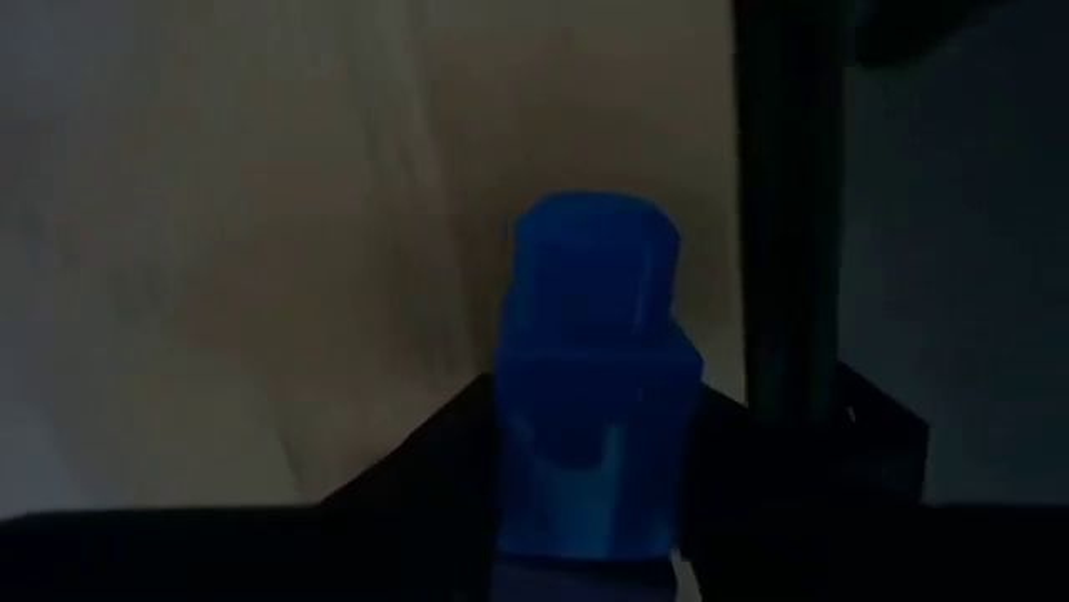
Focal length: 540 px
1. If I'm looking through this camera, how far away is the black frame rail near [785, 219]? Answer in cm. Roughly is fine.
11
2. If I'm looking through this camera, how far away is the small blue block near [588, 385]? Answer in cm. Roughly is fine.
8
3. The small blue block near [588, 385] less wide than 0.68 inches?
nope
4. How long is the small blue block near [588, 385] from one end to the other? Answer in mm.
60
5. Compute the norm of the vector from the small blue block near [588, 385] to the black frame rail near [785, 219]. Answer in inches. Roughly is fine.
2
